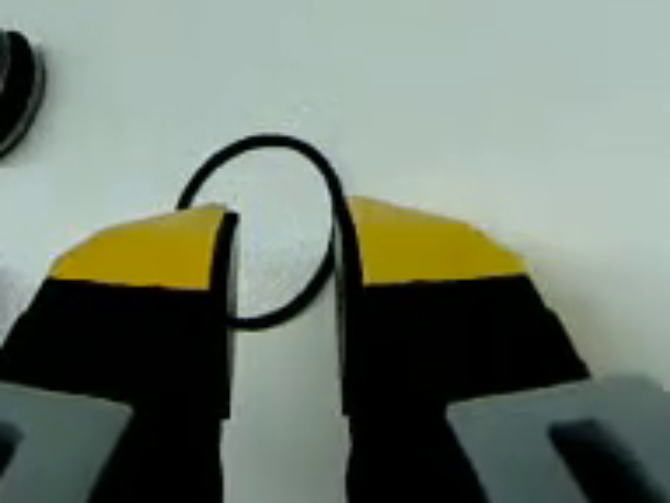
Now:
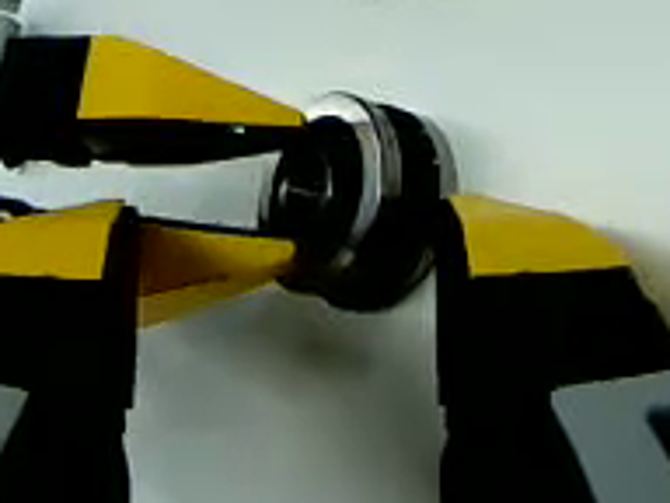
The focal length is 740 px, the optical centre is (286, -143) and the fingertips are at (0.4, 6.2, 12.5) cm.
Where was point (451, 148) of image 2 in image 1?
out of view
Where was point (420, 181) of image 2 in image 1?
out of view
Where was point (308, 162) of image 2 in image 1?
out of view
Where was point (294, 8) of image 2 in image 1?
out of view
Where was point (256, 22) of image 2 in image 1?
out of view
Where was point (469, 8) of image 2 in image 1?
[13, 185]
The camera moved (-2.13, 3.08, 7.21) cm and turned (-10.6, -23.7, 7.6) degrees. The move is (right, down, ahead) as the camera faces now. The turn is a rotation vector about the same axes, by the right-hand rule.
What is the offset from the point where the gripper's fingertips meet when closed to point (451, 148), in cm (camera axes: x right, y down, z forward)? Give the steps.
In image 1: out of view, so can't triangulate
Depth ≈ 13.3 cm
Right of the camera ≈ 3.2 cm
Down from the camera ≈ 5.6 cm
Offset = (right, down, depth) - fingertips = (3.2, 5.6, 13.3) - (0.4, 6.2, 12.5) = (2.8, -0.6, 0.8) cm
Between the fingers? maybe
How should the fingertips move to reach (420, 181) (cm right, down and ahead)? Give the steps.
In image 1: out of view, so can't triangulate
Depth ≈ 12.4 cm
Right of the camera ≈ 2.4 cm
Down from the camera ≈ 5.9 cm
Offset = (right, down, depth) - fingertips = (2.4, 5.9, 12.4) - (0.4, 6.2, 12.5) = (2.0, -0.3, -0.1) cm
Between the fingers? maybe
